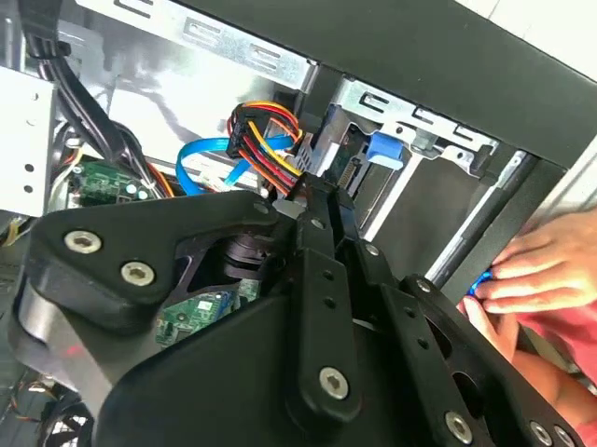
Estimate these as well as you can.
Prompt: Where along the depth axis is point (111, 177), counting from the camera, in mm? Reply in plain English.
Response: The camera sees point (111, 177) at a depth of 309 millimeters.

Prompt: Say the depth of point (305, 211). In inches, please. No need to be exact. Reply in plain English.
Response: Point (305, 211) lies at roughly 5 inches from the camera.

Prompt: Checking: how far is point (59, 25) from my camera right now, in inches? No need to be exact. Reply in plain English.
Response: In camera coordinates, point (59, 25) has a depth of 8 inches.

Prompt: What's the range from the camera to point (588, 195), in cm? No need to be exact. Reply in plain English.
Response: In camera coordinates, point (588, 195) has a depth of 42 centimeters.

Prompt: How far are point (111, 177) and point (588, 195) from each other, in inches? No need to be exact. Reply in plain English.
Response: In the real scene, point (111, 177) and point (588, 195) are separated by 20 inches, point to point.

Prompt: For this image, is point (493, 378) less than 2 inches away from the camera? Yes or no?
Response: No.

